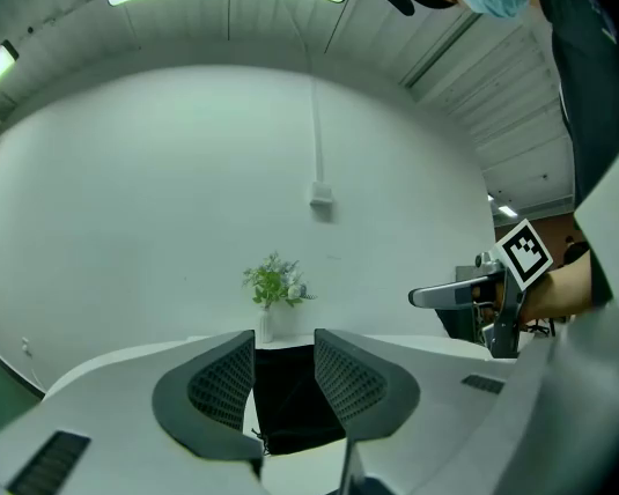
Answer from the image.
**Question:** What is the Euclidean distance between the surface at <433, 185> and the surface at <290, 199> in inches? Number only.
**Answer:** 40.9

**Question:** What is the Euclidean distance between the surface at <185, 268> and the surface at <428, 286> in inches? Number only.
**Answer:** 48.9

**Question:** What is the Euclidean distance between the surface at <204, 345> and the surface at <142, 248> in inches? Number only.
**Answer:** 29.4

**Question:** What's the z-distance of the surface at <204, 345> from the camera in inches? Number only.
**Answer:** 2.9

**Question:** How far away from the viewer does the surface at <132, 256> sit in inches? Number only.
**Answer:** 19.4

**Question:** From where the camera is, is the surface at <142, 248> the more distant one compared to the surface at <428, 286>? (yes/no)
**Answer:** No

